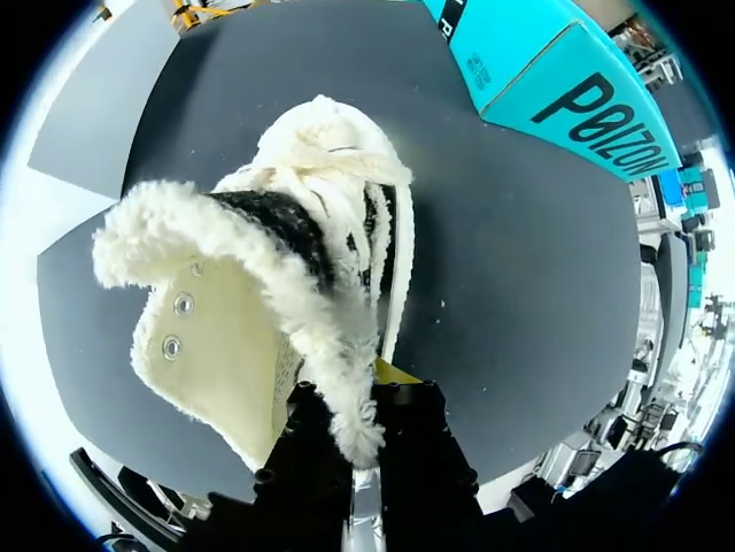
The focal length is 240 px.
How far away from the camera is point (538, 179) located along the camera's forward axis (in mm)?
193

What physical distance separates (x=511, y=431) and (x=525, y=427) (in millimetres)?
23

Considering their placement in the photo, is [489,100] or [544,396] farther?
[544,396]

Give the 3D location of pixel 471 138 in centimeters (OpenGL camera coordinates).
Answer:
(9.4, 12.3, -18.3)

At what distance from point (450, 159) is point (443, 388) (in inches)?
7.51

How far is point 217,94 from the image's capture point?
15.4cm

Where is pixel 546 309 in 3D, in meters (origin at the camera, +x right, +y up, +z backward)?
(0.176, -0.036, -0.192)

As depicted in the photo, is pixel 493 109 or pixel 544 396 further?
pixel 544 396

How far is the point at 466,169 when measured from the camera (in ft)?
0.596

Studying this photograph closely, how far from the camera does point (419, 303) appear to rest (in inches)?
6.90

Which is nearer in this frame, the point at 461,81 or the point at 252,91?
the point at 252,91

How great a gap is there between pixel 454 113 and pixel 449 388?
0.246 metres

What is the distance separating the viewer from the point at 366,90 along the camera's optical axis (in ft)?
0.564

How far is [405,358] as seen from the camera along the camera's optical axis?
17.4 cm

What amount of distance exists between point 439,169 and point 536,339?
0.185m

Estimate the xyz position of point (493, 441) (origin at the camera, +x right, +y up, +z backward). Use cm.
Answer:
(13.2, -17.8, -18.6)

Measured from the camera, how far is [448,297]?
0.585ft

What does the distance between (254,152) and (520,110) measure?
0.794 feet

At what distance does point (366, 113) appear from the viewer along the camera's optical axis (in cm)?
17.2

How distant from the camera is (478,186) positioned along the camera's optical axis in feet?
0.600

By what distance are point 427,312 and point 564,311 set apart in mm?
169
